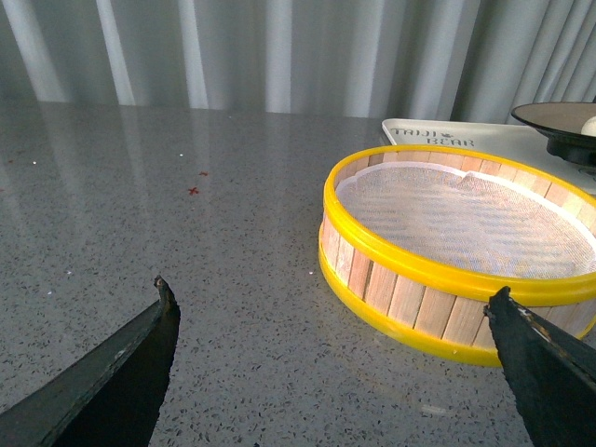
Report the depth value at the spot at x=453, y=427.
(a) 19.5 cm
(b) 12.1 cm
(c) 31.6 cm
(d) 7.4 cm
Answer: (a)
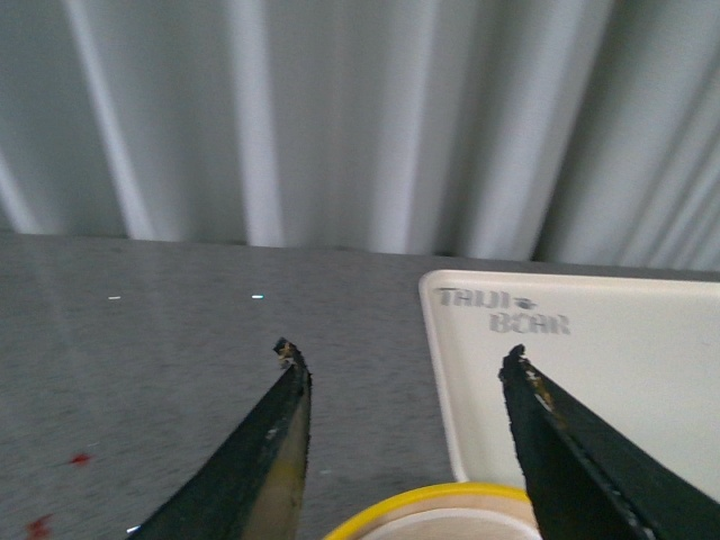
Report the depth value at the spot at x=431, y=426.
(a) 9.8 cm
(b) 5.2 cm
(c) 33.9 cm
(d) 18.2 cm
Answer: (c)
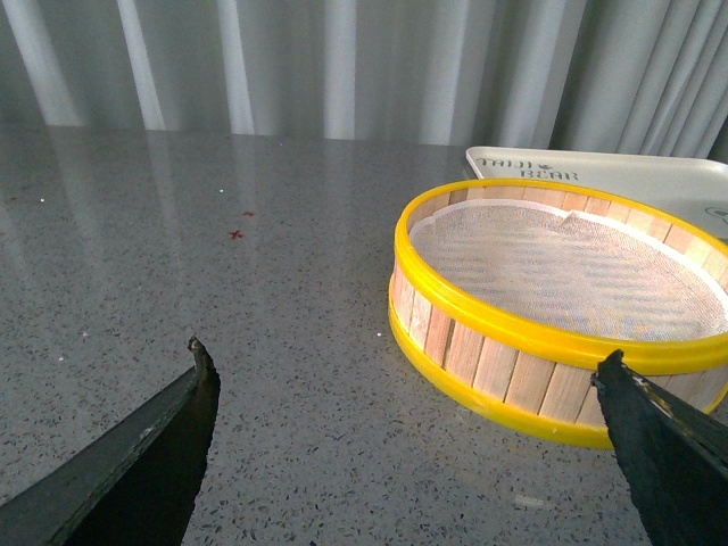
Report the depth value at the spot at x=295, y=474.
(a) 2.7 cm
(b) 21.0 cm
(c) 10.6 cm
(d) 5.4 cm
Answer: (b)
